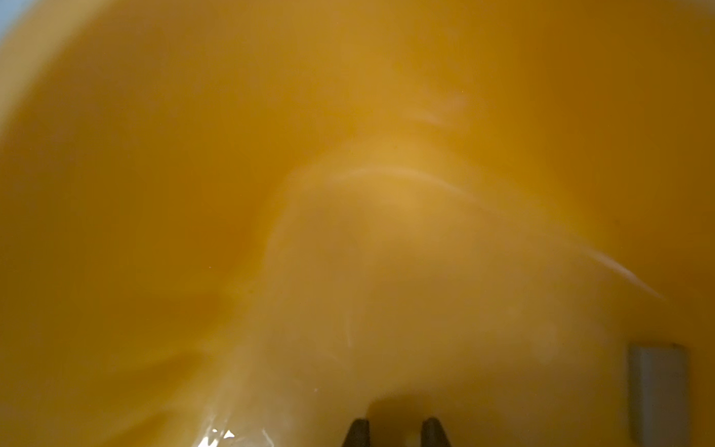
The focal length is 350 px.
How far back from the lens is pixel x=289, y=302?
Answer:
around 0.093 meters
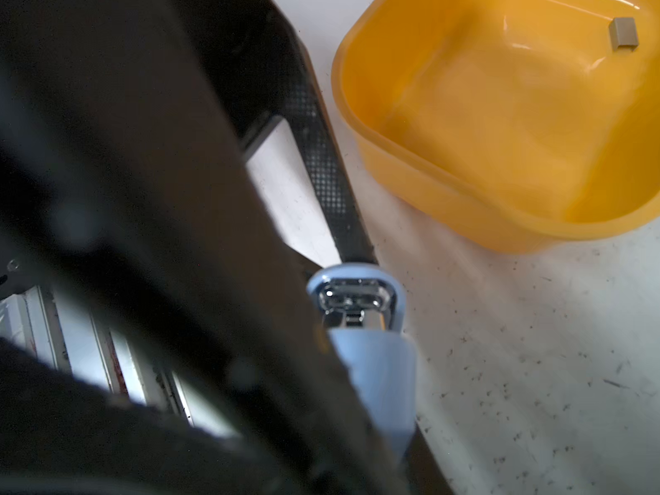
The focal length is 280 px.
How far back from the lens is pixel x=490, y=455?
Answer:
around 0.139 meters
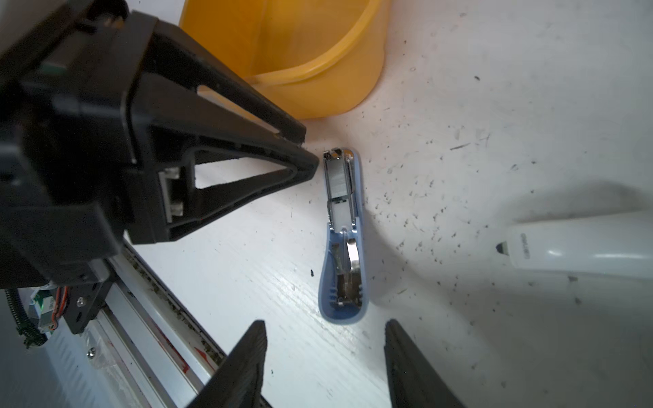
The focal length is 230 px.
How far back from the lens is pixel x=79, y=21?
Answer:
around 0.085 meters
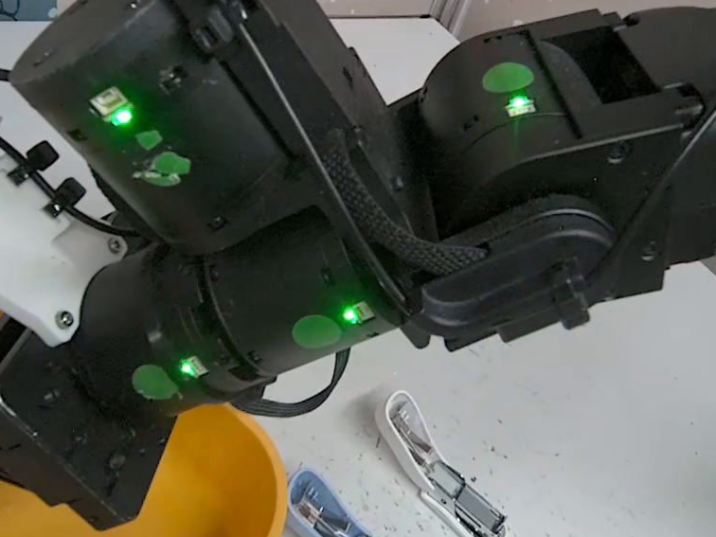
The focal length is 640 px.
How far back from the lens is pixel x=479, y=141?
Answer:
around 0.175 meters
